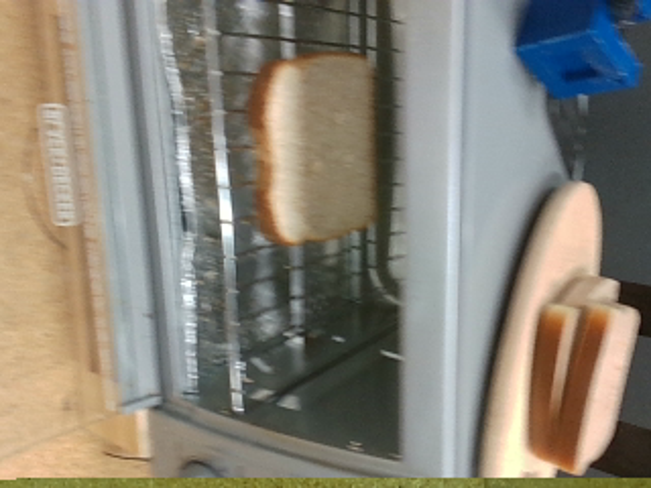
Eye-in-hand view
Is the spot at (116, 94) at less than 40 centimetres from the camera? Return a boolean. true
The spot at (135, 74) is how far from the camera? 32.5 centimetres
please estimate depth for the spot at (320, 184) 34.6 centimetres
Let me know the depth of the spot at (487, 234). 29.4 centimetres
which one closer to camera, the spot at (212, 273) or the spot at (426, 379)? the spot at (426, 379)
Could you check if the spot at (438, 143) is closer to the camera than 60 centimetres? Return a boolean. true
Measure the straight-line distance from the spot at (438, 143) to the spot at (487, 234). 5.7 centimetres
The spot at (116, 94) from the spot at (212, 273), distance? 11.8 centimetres
